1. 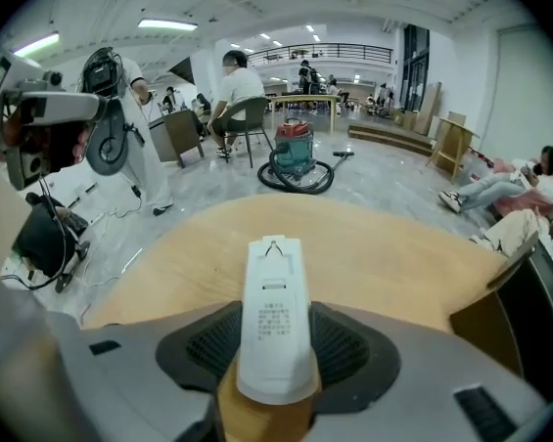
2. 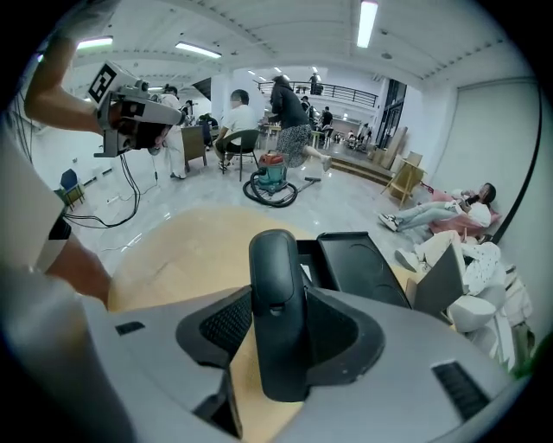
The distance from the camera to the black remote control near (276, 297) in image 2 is 4 inches.
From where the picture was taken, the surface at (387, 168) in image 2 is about 113 inches away.
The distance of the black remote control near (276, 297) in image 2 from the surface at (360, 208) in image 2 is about 71 inches.
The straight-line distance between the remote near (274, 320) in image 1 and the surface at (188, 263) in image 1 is 5 inches.
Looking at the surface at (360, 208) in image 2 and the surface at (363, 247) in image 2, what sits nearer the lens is the surface at (363, 247) in image 2.
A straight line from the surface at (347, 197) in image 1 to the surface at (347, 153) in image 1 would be 37 inches long.
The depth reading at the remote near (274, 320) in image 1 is 3 inches.
